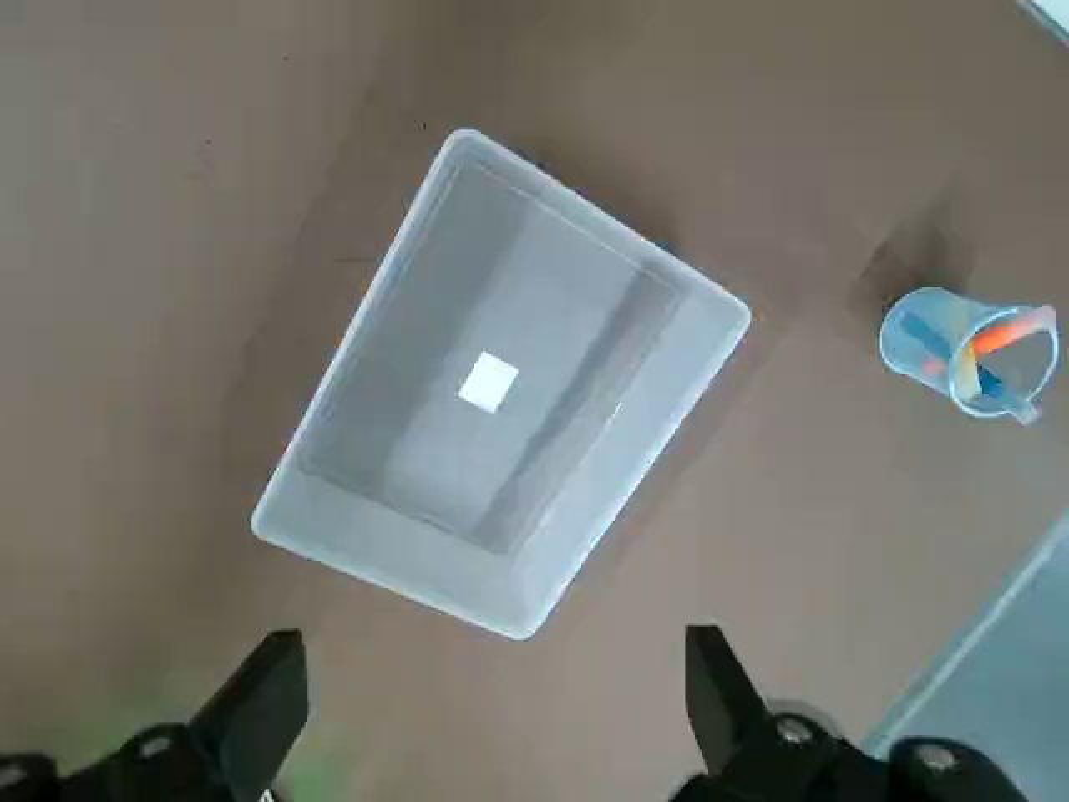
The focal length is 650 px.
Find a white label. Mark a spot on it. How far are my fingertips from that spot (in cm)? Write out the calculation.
Where the fingertips would meet: pixel (501, 630), depth ≈ 15.6 cm
White label: pixel (488, 380), depth ≈ 55.5 cm
Ahead = object depth − fingertip depth = 55.5 − 15.6 = 39.9 cm
Right of the fingertips ≈ -3.3 cm
Down from the fingertips ≈ -7.5 cm
Straight-line distance = √(ahead² + right² + down²) = √(39.9² + (-3.3)² + (-7.5)²) = 40.7 cm
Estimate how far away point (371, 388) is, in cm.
54.5
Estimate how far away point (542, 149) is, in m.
0.494
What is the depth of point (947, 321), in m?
0.521
